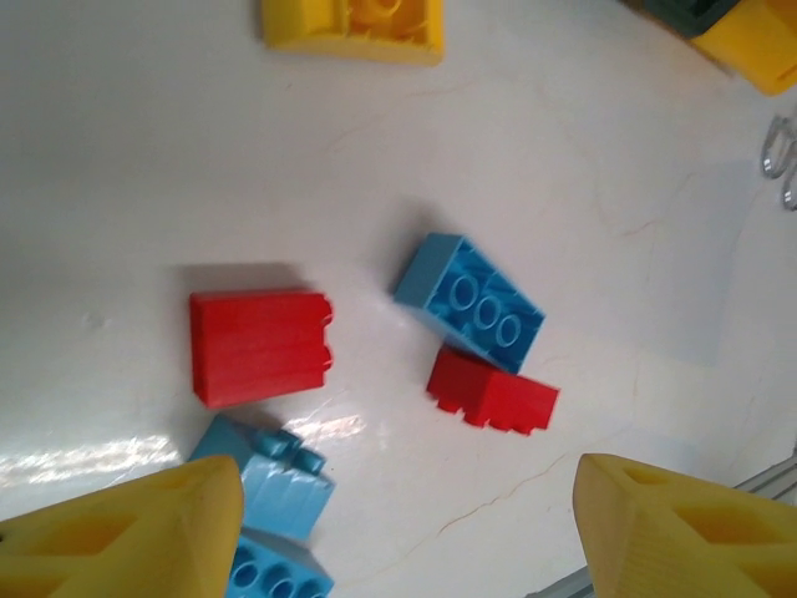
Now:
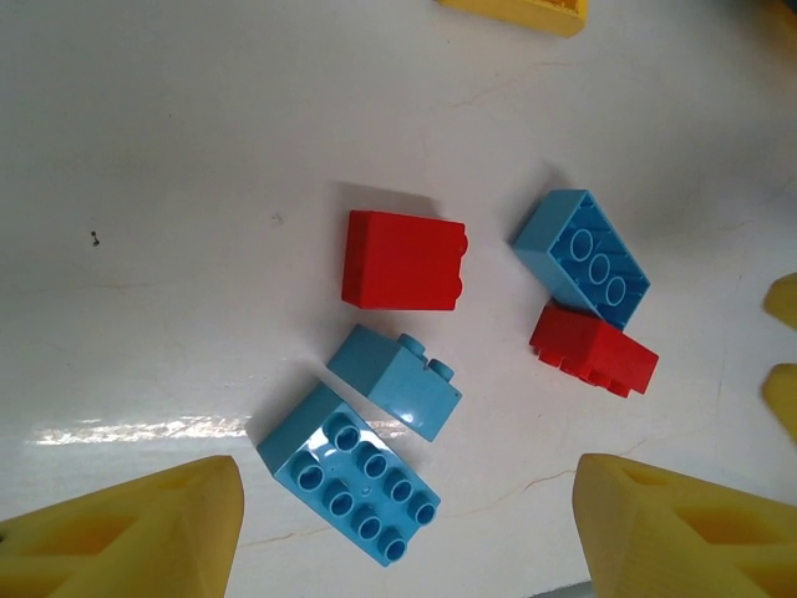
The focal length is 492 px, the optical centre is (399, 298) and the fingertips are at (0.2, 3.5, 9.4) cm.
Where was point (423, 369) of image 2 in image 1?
[283, 471]
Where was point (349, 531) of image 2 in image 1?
out of view
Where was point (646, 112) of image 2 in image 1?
[531, 131]
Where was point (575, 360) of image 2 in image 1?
[472, 410]
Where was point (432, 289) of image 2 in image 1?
[293, 370]
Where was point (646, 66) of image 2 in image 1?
[528, 81]
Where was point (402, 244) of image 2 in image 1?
[250, 330]
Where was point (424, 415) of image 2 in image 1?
[291, 514]
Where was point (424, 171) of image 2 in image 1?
[274, 237]
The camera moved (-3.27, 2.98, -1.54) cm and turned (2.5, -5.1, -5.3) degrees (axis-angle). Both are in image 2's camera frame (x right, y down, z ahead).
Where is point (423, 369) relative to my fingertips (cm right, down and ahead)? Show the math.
In image 1: (283, 471)
Lens distortion: small
With the camera's turn undone = (283, 471) rotated by (-2.5, 5.1, 5.3) degrees = (311, 483)
Shift in y = 483 - 369 = 114 px
Pixels from centre = 483 - 298 = 185 px
Depth = (focal length × move down - pixels from centre × move ahead) / shift = (492 × 2.98 - 185 × (-1.54)) / 114 = (1466.16 - (-284.9)) / 114 = 1751.06 / 114 = 15.4 cm
Right of the camera = (x - centre x) × depth / focal length = (423 - 399) × 15.4 / 492 = 0.8 cm
Down from the camera = (y - centre y) × depth / focal length = (369 - 298) × 15.4 / 492 = 2.2 cm
From the fingertips = (right, down, depth) - fingertips = (0.8, 2.2, 15.4) - (0.2, 3.5, 9.4) = (0.6, -1.3, 6.0) cm
Between the fingers? no
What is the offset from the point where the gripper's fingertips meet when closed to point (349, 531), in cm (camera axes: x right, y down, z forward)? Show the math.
In image 1: out of view, so can't triangulate
Estimated depth ≈ 16.5 cm
Right of the camera = (x - centre x) × depth / focal length = (349 - 399) × 16.5 / 492 = -1.7 cm
Down from the camera = (y - centre y) × depth / focal length = (531 - 298) × 16.5 / 492 = 7.8 cm
From the fingertips = (right, down, depth) - fingertips = (-1.7, 7.8, 16.5) - (0.2, 3.5, 9.4) = (-1.9, 4.3, 7.1) cm
Between the fingers? no
